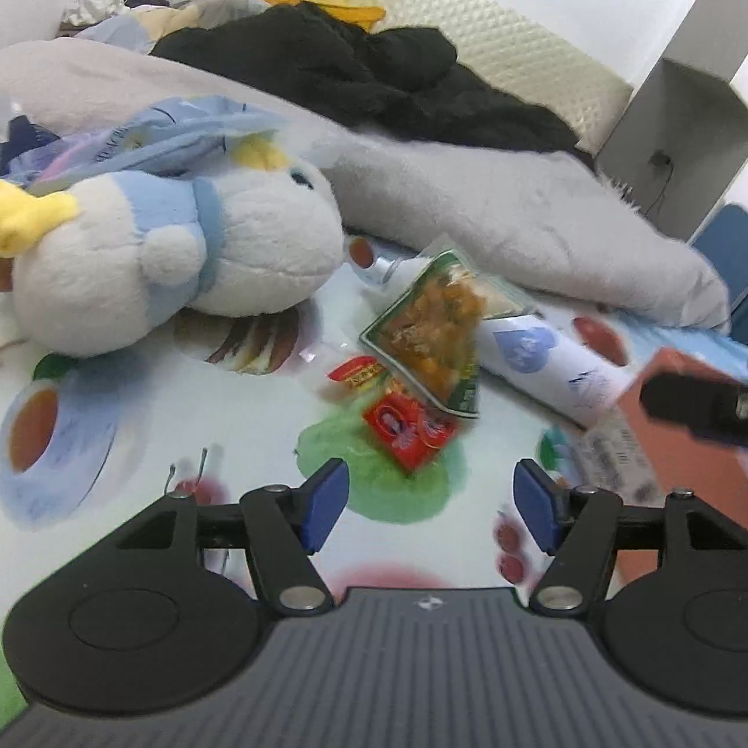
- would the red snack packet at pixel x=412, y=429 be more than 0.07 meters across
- no
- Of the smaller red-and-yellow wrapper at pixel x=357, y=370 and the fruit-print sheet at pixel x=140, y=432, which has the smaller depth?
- Should be the fruit-print sheet.
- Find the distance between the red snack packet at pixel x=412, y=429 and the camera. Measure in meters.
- It's 0.251 meters away.
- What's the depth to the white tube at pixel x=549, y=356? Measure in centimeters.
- Roughly 33.2 centimeters from the viewpoint.
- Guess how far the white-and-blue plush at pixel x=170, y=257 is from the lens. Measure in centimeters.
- The white-and-blue plush at pixel x=170, y=257 sits about 17.3 centimeters away.
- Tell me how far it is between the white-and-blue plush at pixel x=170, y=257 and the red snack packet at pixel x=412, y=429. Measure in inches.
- 6.3 inches
